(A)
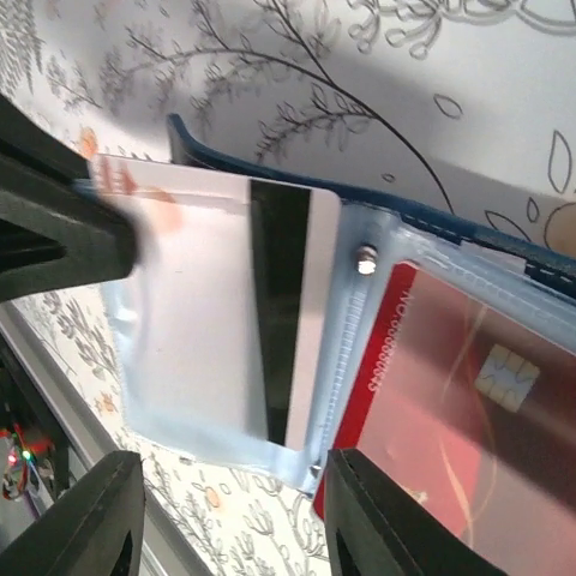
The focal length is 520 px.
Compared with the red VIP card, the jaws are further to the left in the image.
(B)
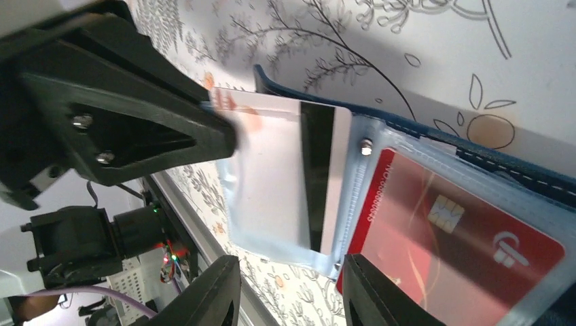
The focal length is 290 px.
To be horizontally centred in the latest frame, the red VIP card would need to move left.
